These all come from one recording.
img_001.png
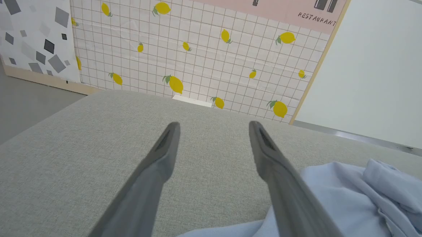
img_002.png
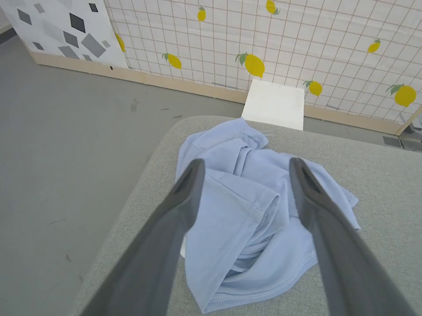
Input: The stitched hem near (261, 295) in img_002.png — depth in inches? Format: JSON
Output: {"estimate_in": 9.8}
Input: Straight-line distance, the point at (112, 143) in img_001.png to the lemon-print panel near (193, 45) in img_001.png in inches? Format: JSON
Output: {"estimate_in": 27.6}
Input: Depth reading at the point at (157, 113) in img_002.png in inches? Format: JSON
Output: {"estimate_in": 38.2}
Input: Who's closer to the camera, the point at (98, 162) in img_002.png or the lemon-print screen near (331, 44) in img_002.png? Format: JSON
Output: {"estimate": "lemon-print screen near (331, 44) in img_002.png"}
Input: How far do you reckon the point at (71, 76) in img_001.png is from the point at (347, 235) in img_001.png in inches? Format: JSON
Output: {"estimate_in": 52.6}
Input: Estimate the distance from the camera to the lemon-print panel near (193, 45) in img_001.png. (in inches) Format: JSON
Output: {"estimate_in": 33.6}
